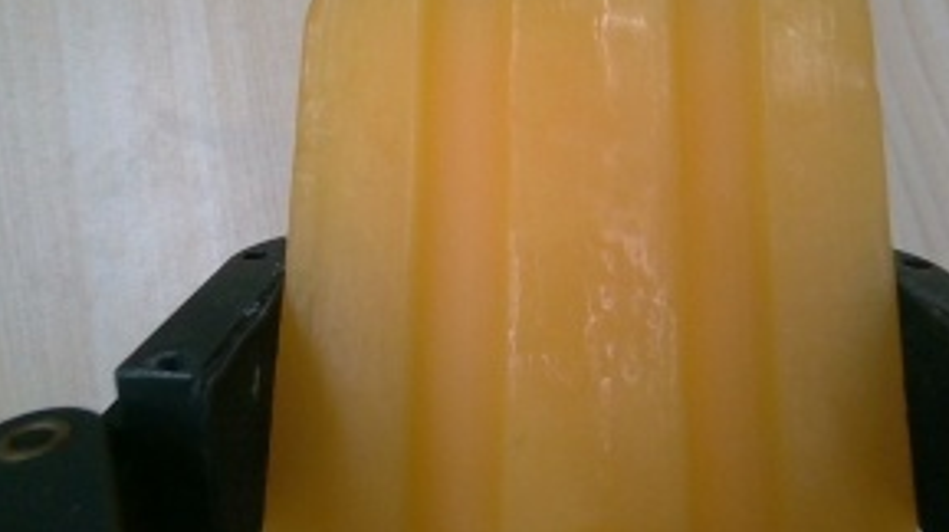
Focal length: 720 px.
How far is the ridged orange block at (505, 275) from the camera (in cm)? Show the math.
Actual span ≈ 6.6 cm
Edge pixels: (287, 275), (894, 275)
Apparent span = 894 − 287 = 607 px
Distance = focal length × actual span ÷ apparent span = 720 × 6.6 ÷ 607 = 7.8 cm
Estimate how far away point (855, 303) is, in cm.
7.7
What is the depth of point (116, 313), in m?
0.19
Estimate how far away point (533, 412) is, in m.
0.07
